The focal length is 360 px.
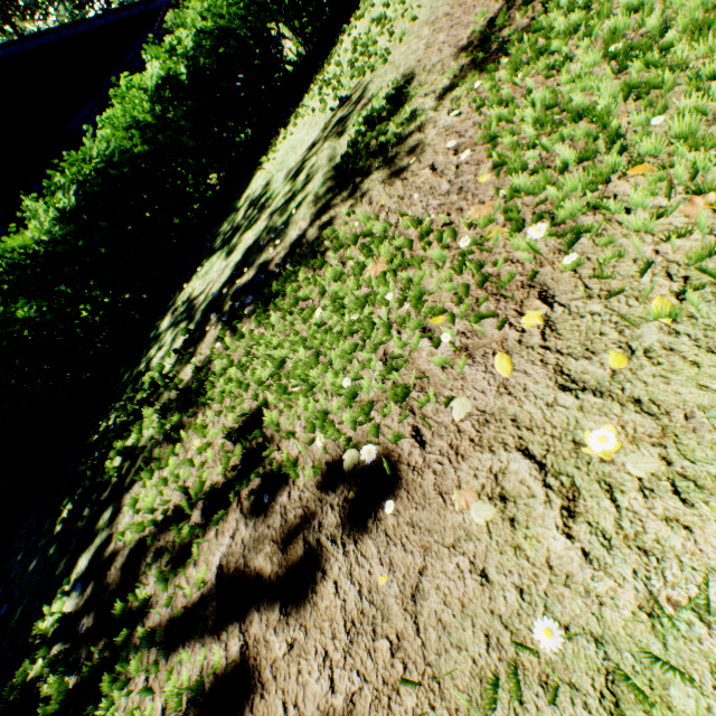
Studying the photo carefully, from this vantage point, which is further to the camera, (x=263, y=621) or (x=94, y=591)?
(x=94, y=591)

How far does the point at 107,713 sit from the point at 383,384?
259 centimetres

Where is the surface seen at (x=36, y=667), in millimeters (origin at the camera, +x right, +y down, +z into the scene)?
(-2767, 2661, 3080)

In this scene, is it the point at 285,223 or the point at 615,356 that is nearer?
the point at 615,356

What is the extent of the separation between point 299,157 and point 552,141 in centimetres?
426

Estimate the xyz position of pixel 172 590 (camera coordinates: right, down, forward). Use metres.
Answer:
(-1.28, 1.60, 2.47)

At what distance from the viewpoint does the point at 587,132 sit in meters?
1.90

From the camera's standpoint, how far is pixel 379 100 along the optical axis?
166 inches

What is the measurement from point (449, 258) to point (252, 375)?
1.78 meters

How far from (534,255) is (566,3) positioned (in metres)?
2.26

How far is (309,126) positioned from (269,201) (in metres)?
1.64

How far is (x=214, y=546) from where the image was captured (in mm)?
2418

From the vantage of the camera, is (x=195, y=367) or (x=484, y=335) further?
(x=195, y=367)

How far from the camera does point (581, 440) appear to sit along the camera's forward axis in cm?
127

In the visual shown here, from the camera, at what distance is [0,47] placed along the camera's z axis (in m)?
9.94

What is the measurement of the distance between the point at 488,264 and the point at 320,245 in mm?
1878

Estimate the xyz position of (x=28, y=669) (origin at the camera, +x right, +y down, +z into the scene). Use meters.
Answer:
(-2.91, 2.75, 3.16)

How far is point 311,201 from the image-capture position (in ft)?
13.5

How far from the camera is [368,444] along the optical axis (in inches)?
72.8

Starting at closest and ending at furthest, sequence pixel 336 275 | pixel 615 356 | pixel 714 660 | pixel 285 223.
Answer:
pixel 714 660
pixel 615 356
pixel 336 275
pixel 285 223

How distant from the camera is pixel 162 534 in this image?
9.41ft

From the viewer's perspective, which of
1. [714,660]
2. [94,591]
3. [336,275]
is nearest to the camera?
[714,660]

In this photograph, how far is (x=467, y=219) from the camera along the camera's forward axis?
2094 millimetres
